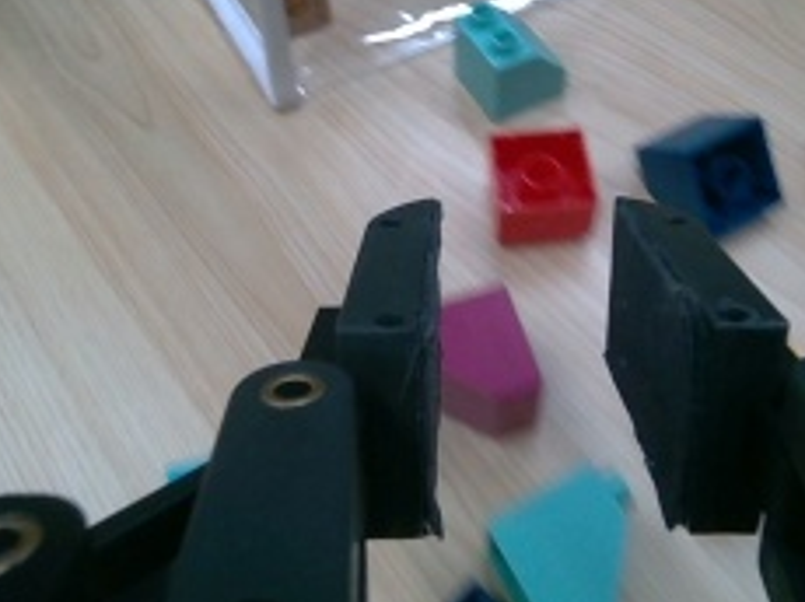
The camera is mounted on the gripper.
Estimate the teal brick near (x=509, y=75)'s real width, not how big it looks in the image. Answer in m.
The teal brick near (x=509, y=75): about 0.043 metres.
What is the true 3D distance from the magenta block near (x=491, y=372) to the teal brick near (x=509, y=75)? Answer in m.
They're about 0.115 metres apart.
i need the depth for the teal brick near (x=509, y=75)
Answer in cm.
That's 27.1 centimetres.
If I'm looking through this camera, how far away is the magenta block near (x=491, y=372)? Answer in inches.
About 7.9 inches from the camera.
